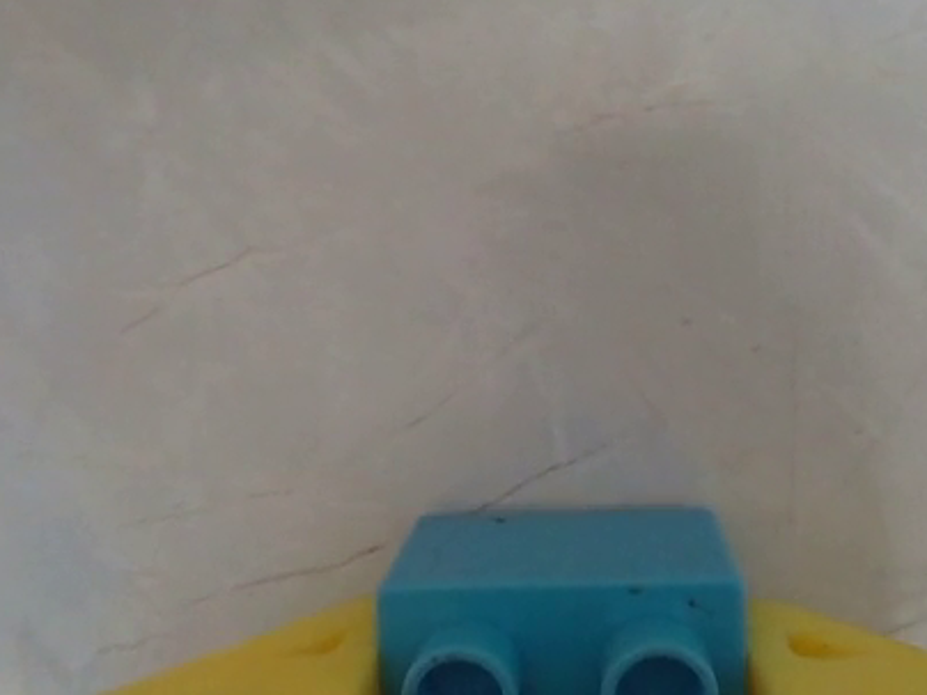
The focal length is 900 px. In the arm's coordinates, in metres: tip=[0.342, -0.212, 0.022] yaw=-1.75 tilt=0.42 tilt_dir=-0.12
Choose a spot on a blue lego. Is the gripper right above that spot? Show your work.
Blue lego: at (556, 661)
Spot straight below the gripper: (568, 648)
Gap right in the picture: about 0.000 m
Gap up in the picture: about 0.006 m
Picture right, in the arm's axes = (cos(yaw), sin(yaw)) = (cos(-1.75), sin(-1.75)) = (-0.178, -0.984)
Picture up, in the arm's axes = (-sin(yaw), cos(yaw)) = (0.984, -0.178)
Move = gap right * picture right + gap up * picture up = 0.000 * (-0.178, -0.984) + 0.006 * (0.984, -0.178) = (0.006, -0.001) m
New position = tip + move = (0.342, -0.212) + (0.006, -0.001) = (0.348, -0.213) m
Distance to move = sqrt(0.006^2 + (-0.001)^2) = 0.006 m
Lined up (within 0.02 m)? 0.006 < 0.02, so yes
